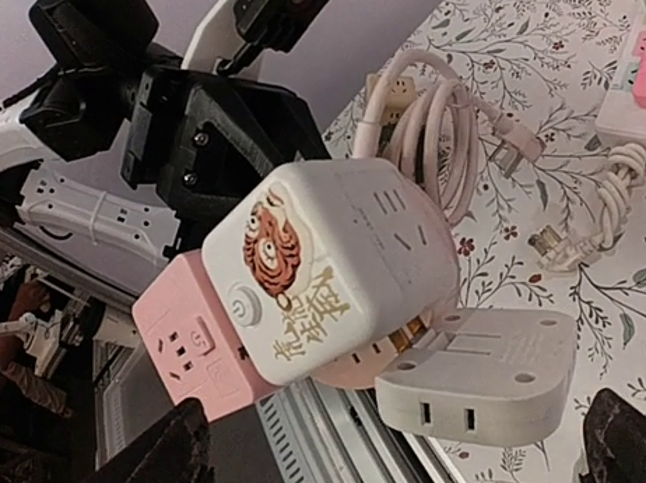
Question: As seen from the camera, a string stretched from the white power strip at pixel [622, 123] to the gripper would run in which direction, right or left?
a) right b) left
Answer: b)

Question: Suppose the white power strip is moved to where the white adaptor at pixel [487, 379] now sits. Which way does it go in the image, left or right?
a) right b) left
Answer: b)

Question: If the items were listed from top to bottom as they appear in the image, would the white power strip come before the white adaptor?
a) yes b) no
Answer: a)

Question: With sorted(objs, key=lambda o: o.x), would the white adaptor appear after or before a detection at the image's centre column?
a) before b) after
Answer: b)

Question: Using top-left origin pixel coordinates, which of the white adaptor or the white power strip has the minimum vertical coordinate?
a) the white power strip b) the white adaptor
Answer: a)

